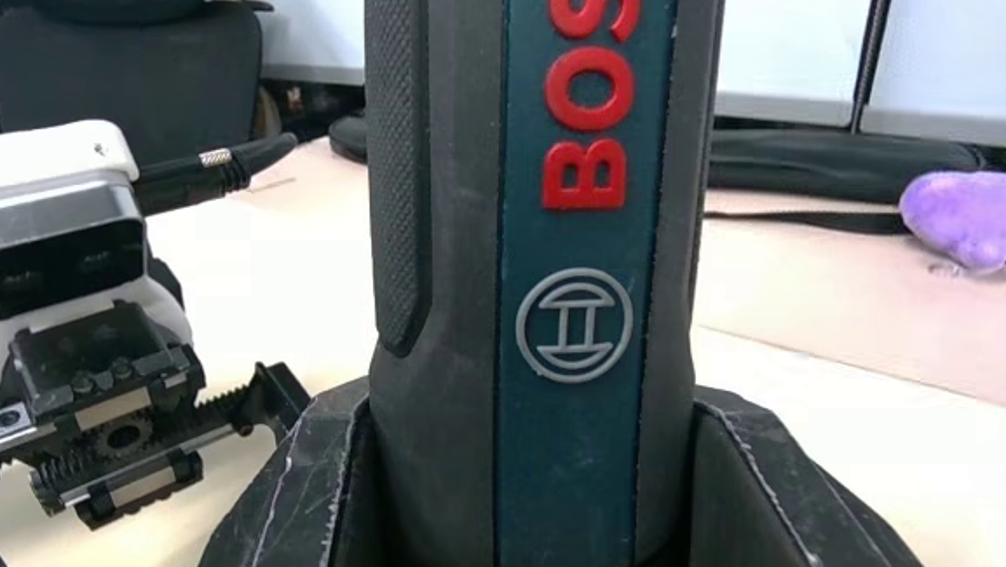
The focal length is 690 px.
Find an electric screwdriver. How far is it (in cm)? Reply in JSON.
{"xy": [541, 40], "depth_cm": 6.0}
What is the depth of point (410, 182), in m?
0.065
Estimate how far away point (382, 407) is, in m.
0.075
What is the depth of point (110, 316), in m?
0.183
